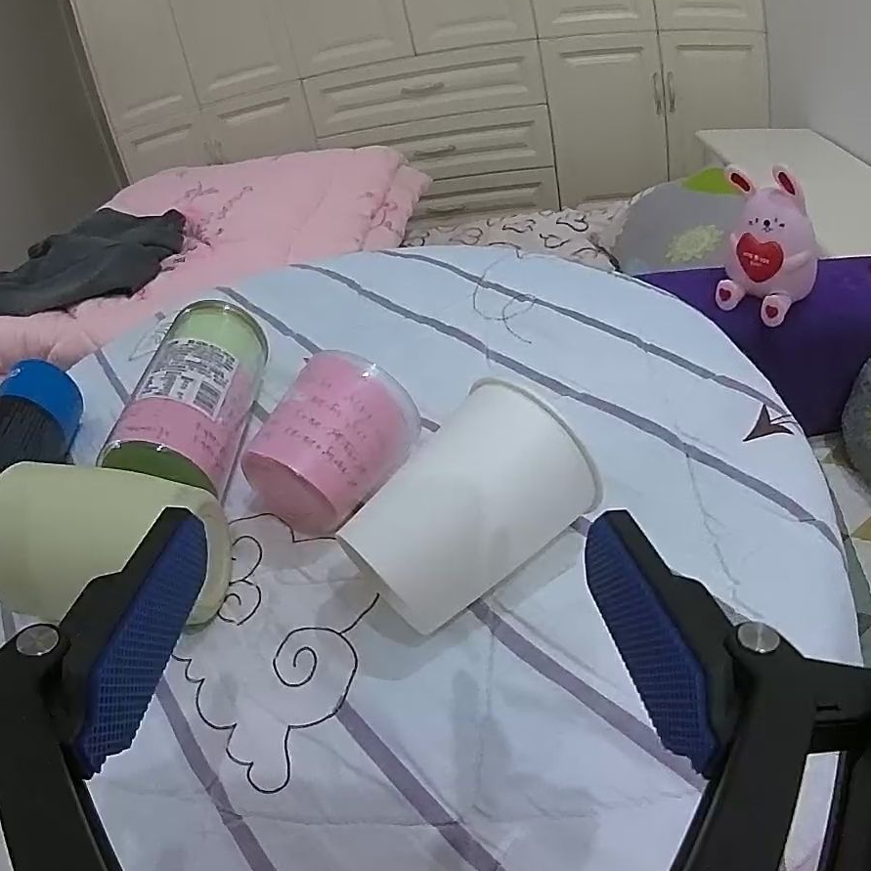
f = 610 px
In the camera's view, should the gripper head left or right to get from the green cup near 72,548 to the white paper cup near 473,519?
Right.
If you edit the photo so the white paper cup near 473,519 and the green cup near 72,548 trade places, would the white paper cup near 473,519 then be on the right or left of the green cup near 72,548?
Left.
